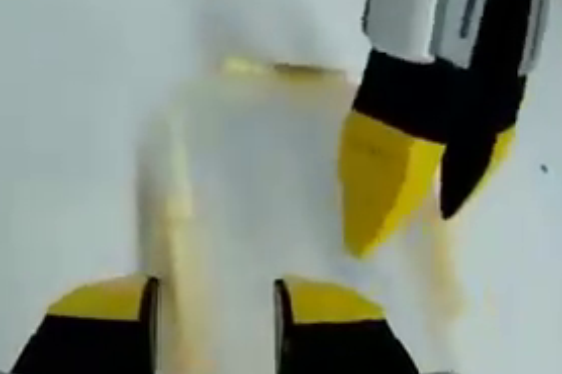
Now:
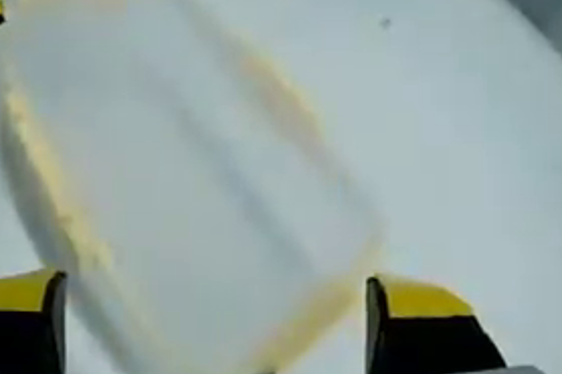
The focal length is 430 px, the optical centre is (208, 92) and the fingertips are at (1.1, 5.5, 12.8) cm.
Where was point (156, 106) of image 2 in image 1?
[314, 207]
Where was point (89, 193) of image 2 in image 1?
[220, 276]
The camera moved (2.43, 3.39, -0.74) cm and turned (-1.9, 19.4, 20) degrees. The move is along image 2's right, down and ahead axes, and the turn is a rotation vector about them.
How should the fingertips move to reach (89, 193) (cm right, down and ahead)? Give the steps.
Same point in image 1: (220, 276)
Lens distortion: significant, but it mostly cancels in the depth
Without the rotation = (220, 276) rotated by (1.9, -19.4, -20) degrees = (136, 274)
Disparity in y = 274 - 193 = 81 px
Pixels from centre = 274 - 92 = 182 px
Depth = (focal length × move down - pixels from centre × move ahead) / disparity = (430 × 3.39 - 182 × (-0.74)) / 81 = (1457.7 - (-134.68)) / 81 = 1592.38 / 81 = 19.7 cm
Right of the camera ≈ -5.7 cm
Down from the camera ≈ 4.9 cm
From the fingertips = (right, down, depth) - fingertips = (-5.7, 4.9, 19.7) - (1.1, 5.5, 12.8) = (-6.8, -0.6, 6.9) cm
Between the fingers? no
